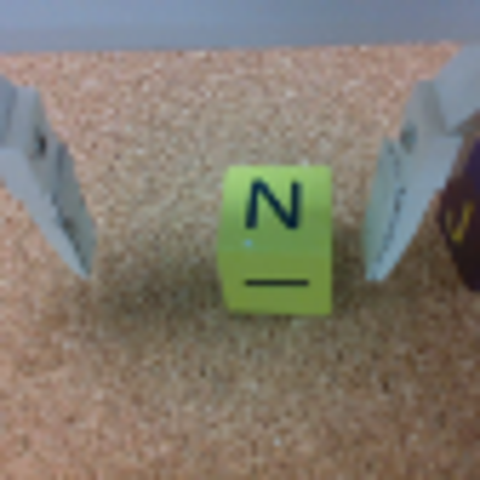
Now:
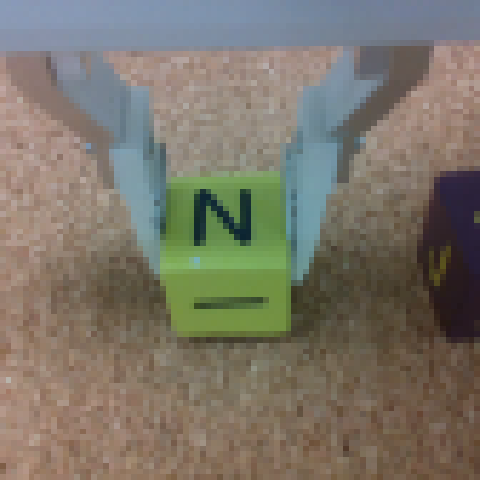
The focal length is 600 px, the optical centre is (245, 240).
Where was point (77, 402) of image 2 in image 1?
[136, 359]
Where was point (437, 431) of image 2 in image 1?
[466, 366]
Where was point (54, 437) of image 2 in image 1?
[117, 390]
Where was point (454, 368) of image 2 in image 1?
[477, 315]
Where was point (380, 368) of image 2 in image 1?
[410, 318]
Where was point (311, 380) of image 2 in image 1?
[348, 331]
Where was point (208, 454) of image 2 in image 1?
[261, 397]
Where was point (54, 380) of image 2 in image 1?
[113, 342]
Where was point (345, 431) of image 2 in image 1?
[384, 372]
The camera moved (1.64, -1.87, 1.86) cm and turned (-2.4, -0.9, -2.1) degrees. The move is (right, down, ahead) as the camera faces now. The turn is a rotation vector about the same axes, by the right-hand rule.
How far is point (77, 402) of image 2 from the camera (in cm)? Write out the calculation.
In image 1: (136, 359)
Lens distortion: small
With the camera's turn undone = (136, 359) rotated by (2.4, 0.9, 2.1) degrees = (143, 329)
Parallax in y = 329 - 402 = -73 px
Pixels from centre = 329 - 240 = 89 px
Depth = (focal length * move down - pixels from centre * move ahead) / parallax = (600 * (-1.87) - 89 * 1.86) / (-73) = (-1122 - 165.54) / (-73) = -1287.54 / (-73) = 17.6 cm
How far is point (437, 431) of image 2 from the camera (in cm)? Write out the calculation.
In image 1: (466, 366)
Lens distortion: small
With the camera's turn undone = (466, 366) rotated by (2.4, 0.9, 2.1) degrees = (471, 349)
Parallax in y = 349 - 431 = -82 px
Pixels from centre = 349 - 240 = 109 px
Depth = (focal length * move down - pixels from centre * move ahead) / parallax = (600 * (-1.87) - 109 * 1.86) / (-82) = (-1122 - 202.74) / (-82) = -1324.74 / (-82) = 16.2 cm
